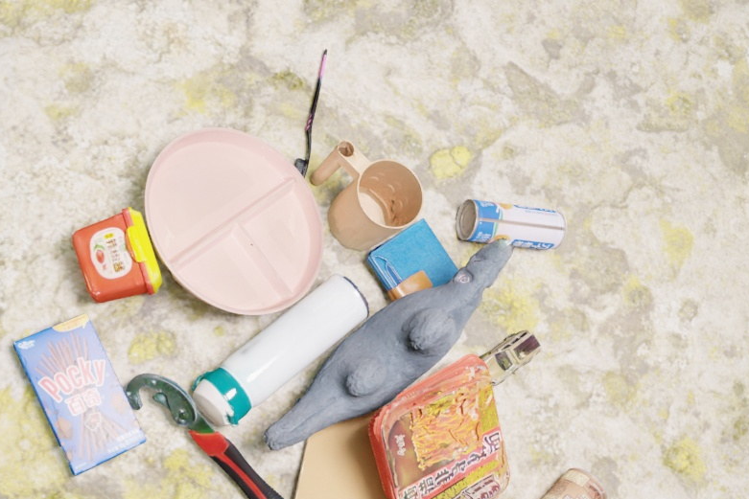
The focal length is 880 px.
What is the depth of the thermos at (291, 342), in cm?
100.5
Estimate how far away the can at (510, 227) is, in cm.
113.6
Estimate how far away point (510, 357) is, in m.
1.095
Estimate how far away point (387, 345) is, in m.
0.955
